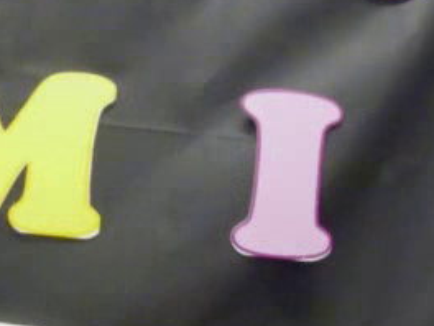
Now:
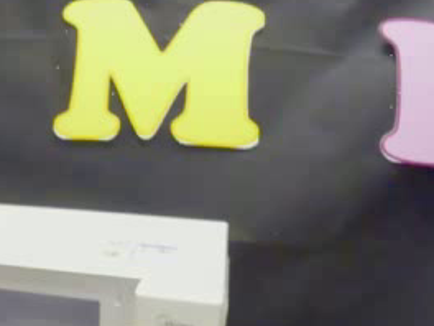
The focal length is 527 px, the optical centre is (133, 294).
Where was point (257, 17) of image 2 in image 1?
[108, 90]
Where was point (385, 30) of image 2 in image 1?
[248, 103]
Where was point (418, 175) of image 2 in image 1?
[275, 267]
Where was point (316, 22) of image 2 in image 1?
[174, 94]
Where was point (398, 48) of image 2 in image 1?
[260, 124]
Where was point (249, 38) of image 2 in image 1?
[97, 115]
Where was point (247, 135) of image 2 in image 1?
[87, 224]
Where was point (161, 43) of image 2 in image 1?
[5, 120]
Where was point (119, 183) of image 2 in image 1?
out of view
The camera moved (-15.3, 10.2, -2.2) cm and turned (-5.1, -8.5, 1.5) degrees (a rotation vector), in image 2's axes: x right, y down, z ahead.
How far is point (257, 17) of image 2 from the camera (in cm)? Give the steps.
In image 1: (108, 90)
Lens distortion: too large to triangulate
Estimated depth ≈ 79.2 cm
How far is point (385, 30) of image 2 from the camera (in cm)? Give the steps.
In image 1: (248, 103)
Lens distortion: too large to triangulate
Estimated depth ≈ 74.1 cm
